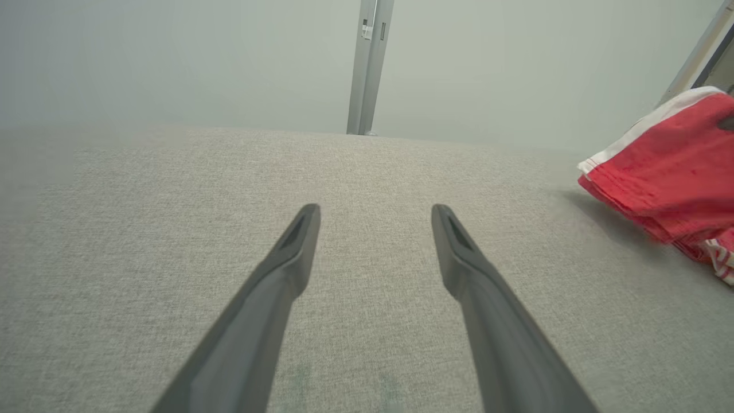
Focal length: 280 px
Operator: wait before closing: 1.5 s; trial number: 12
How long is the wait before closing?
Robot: 1.5 s
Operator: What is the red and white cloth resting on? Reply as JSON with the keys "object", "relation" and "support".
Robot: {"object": "red and white cloth", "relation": "on", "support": "grey textured surface"}
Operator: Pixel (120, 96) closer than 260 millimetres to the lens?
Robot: no
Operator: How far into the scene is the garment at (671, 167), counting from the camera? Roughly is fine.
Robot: 276 millimetres
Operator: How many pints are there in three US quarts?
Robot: 6 pints
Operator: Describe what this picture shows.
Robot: A gripper reaches over a grey fabric-like surface with a folded red and white cloth at the right, in front of a pale wall or panel with a metal post.
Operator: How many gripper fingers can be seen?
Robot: Two
